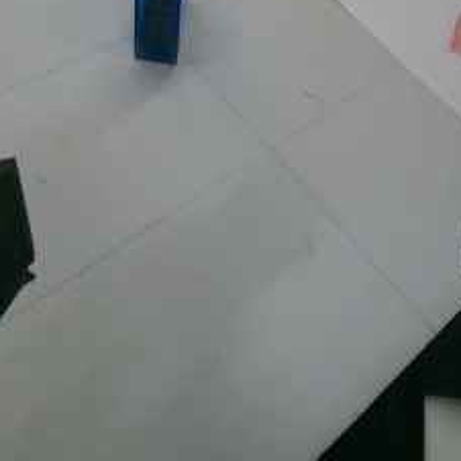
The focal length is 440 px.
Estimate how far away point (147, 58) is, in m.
0.22
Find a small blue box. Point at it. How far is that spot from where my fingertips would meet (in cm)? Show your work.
Where the fingertips would meet: at (237, 197), depth ≈ 10.8 cm
Small blue box: at (162, 7), depth ≈ 19.3 cm
Ahead = object depth − fingertip depth = 19.3 − 10.8 = 8.5 cm
Right of the fingertips ≈ -2.9 cm
Down from the fingertips ≈ -8.7 cm
Distance = √(ahead² + right² + down²) = √(8.5² + (-2.9)² + (-8.7)²) = 12.5 cm
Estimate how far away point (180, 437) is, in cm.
15.3
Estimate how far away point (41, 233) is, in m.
0.17
